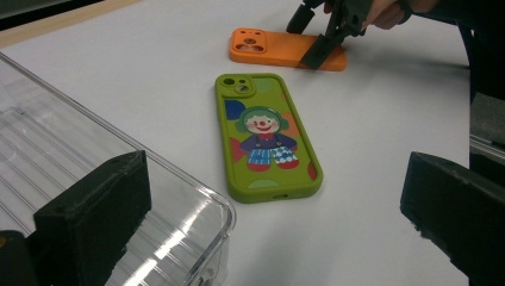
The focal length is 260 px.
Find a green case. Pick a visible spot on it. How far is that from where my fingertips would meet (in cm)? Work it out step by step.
Where the fingertips would meet: pixel (275, 147), depth ≈ 11.2 cm
Green case: pixel (274, 172), depth ≈ 20.2 cm
Forward = object depth - fingertip depth = 20.2 - 11.2 = 9.0 cm
Right of the fingertips ≈ 0.7 cm
Down from the fingertips ≈ 2.1 cm
Total distance = √(forward² + right² + down²) = √(9.0² + 0.7² + 2.1²) = 9.3 cm
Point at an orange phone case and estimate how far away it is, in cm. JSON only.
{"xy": [260, 47], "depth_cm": 33.3}
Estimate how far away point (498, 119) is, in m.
1.352
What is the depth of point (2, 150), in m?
0.206
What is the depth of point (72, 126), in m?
0.230
